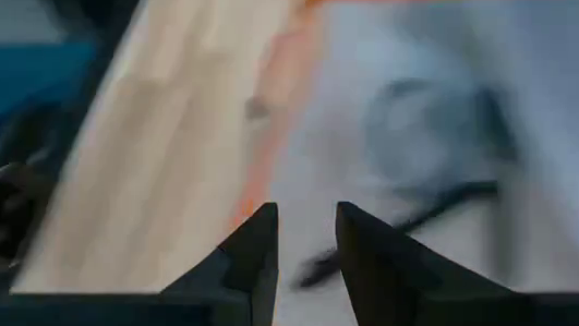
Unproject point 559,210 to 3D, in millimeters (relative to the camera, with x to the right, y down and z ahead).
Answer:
(174, 31, 234)

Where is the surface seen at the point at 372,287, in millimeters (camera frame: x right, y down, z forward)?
(18, 27, 78)

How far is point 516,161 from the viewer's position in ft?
0.809

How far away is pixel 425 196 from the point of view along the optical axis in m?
0.231

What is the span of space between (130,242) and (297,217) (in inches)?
3.90

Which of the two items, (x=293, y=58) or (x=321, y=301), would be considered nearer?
(x=321, y=301)

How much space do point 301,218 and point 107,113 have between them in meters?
0.148

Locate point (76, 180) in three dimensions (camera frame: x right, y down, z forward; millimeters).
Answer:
(-132, 11, 211)

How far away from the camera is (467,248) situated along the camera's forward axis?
0.220 metres

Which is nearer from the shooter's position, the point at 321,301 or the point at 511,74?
the point at 321,301

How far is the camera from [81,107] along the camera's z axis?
9.13 inches

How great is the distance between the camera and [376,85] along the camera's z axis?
0.867 ft

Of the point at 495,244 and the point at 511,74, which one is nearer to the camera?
the point at 495,244

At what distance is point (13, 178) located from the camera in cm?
16.3

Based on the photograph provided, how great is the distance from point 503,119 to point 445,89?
4.5 centimetres

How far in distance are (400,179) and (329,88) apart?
0.082 m

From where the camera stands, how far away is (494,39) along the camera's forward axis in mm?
292

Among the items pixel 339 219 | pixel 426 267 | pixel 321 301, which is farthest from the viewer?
pixel 321 301

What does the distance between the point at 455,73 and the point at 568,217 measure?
4.84 inches

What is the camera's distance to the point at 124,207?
0.208 m

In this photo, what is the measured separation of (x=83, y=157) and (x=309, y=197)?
0.146m

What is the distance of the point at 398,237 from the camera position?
0.262 feet

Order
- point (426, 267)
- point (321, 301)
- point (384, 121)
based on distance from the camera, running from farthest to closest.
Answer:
point (384, 121) > point (321, 301) > point (426, 267)
